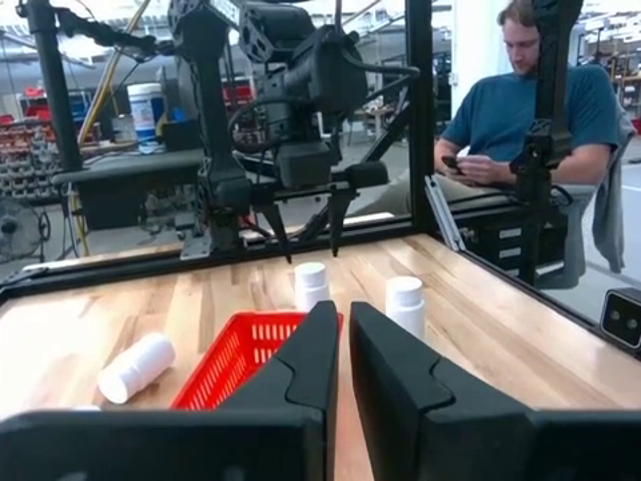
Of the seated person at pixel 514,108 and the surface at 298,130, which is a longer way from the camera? The farther one is the seated person at pixel 514,108.
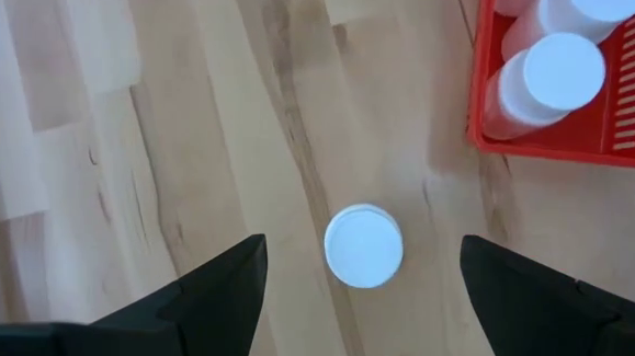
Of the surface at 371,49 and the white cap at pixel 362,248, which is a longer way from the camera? The farther one is the surface at 371,49.
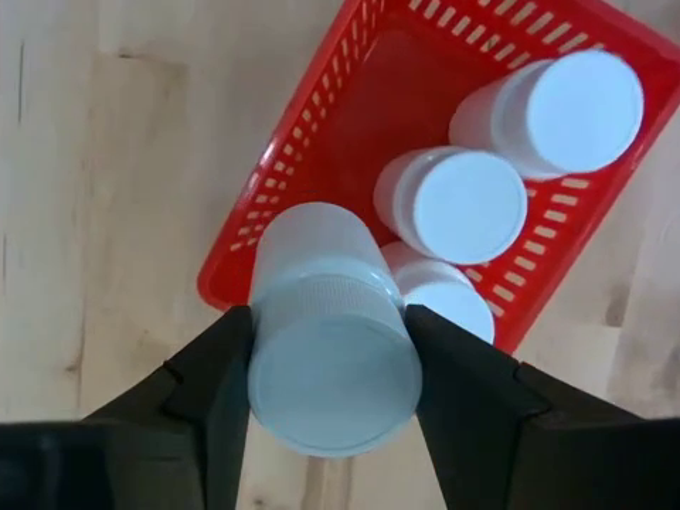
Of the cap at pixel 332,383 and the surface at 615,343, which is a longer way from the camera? The farther one is the surface at 615,343.
